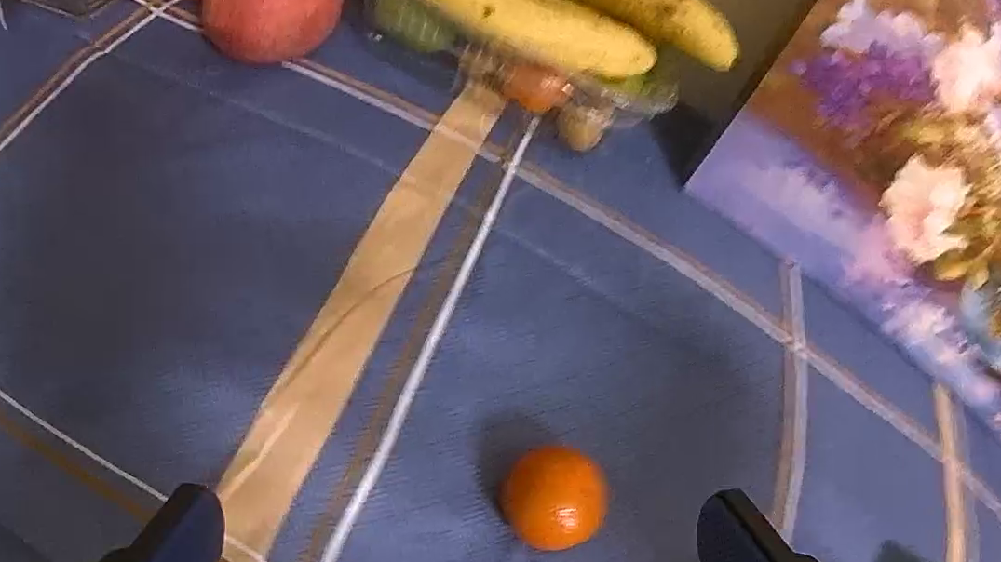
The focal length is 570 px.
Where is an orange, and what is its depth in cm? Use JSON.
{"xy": [551, 500], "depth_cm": 18.5}
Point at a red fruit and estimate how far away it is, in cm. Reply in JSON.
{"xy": [272, 4], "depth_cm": 23.9}
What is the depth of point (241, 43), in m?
0.250
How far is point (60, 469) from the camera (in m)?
0.161
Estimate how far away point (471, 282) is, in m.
0.247
